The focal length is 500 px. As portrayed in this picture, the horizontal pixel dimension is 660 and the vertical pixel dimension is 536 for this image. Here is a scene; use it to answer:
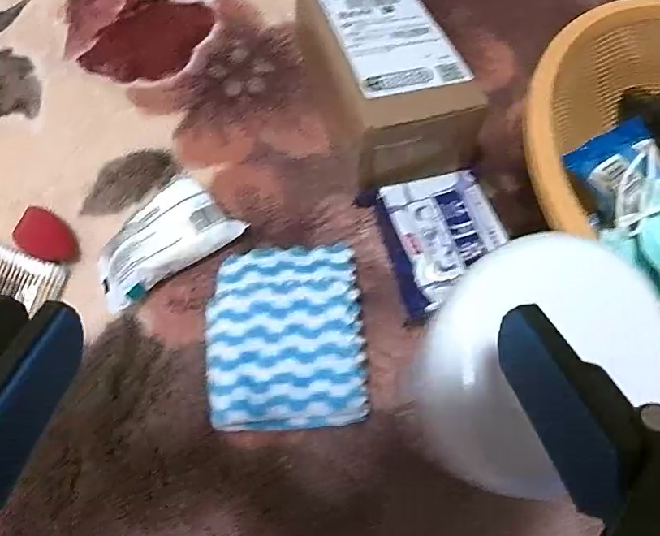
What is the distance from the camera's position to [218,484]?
10.63 inches

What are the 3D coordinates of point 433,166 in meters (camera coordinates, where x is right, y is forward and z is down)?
(0.071, 0.330, -0.067)

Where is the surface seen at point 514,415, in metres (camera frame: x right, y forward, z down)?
(0.061, 0.153, 0.050)

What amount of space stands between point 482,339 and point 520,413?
2.9 cm

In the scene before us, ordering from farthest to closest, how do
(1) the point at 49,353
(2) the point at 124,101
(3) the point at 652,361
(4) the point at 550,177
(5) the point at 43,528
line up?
(2) the point at 124,101 → (5) the point at 43,528 → (4) the point at 550,177 → (3) the point at 652,361 → (1) the point at 49,353

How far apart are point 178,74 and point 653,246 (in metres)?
0.385

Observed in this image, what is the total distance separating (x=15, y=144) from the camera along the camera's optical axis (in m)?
0.371

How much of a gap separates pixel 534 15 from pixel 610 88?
128 millimetres

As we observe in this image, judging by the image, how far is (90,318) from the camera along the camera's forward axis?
319 mm

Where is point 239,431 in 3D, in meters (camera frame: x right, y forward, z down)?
(-0.050, 0.280, 0.098)

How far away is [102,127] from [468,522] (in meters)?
0.394

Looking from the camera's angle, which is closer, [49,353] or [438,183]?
[49,353]

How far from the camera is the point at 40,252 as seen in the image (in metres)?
0.320

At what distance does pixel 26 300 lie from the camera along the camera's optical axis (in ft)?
1.005

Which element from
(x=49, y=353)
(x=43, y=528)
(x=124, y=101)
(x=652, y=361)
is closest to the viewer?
(x=49, y=353)

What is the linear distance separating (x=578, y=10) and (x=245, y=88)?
323 millimetres

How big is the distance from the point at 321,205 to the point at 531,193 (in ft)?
0.504

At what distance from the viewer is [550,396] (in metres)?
0.092

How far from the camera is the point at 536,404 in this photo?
97 mm

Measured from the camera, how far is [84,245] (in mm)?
340

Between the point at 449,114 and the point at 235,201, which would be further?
the point at 235,201

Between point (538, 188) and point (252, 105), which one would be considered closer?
point (538, 188)

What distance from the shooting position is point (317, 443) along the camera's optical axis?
27.6 centimetres
